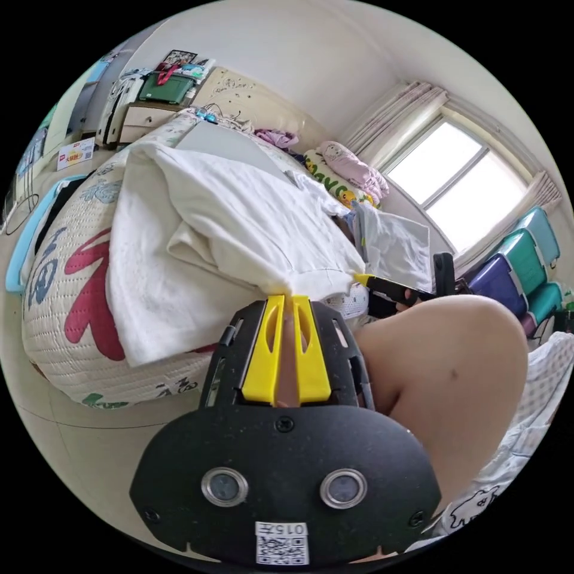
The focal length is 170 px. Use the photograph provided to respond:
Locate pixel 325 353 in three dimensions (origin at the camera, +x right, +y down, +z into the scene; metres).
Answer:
(0.017, 0.030, 0.077)

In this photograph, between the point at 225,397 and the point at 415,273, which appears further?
the point at 415,273

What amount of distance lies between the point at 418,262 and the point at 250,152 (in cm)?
85.9

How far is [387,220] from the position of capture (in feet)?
1.73

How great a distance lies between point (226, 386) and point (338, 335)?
0.06m

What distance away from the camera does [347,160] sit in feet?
4.01

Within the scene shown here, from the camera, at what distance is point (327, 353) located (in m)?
0.08

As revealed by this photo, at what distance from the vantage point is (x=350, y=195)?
1234mm

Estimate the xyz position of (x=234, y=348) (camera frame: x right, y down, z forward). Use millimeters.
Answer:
(-28, 28, 78)

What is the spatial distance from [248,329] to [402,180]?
2.49 metres

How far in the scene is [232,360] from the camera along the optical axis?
0.238ft

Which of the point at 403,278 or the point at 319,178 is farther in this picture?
the point at 319,178

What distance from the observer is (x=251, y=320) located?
0.10 metres

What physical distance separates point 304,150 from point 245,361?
8.516ft

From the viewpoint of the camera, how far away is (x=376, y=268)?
0.45 metres

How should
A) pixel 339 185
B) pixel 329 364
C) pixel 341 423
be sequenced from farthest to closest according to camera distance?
pixel 339 185
pixel 329 364
pixel 341 423

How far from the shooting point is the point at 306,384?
0.06m

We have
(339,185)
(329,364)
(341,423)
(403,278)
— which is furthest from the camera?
(339,185)

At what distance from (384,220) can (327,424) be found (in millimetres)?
661

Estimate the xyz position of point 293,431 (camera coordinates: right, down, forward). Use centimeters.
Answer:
(0.1, 4.5, 4.3)

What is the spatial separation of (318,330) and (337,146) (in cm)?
197.8

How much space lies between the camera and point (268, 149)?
109.5 centimetres

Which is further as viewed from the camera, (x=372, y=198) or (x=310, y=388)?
(x=372, y=198)
